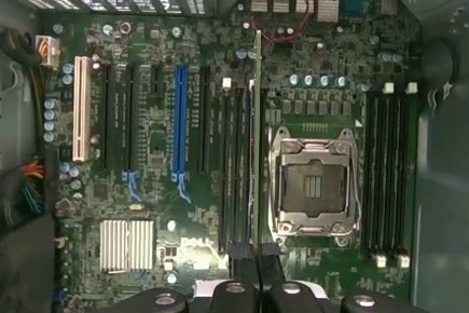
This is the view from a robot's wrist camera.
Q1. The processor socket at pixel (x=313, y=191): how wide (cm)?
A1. 7.4

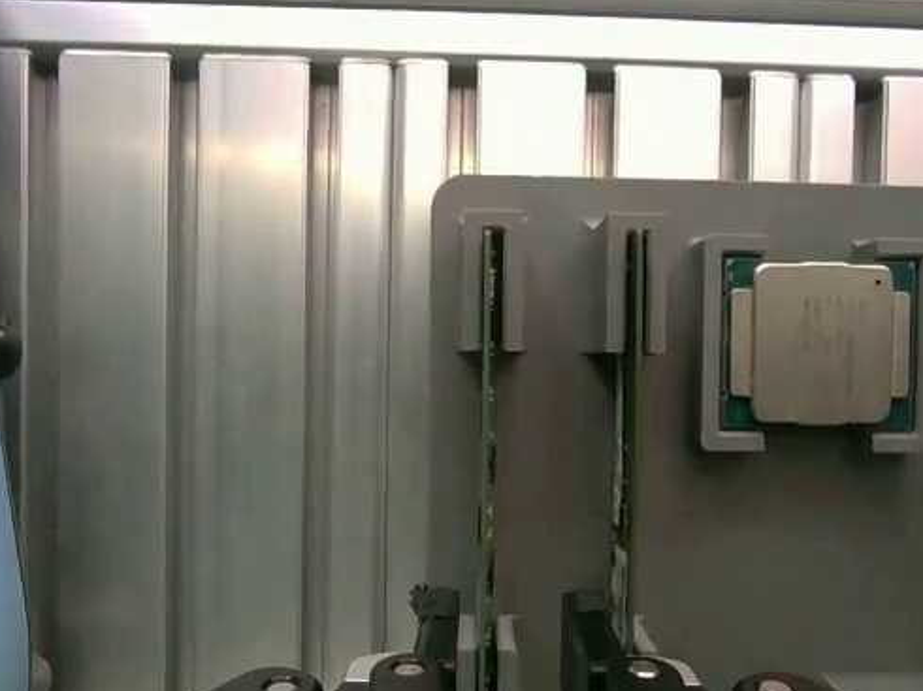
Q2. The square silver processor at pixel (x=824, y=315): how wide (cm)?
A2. 3.9

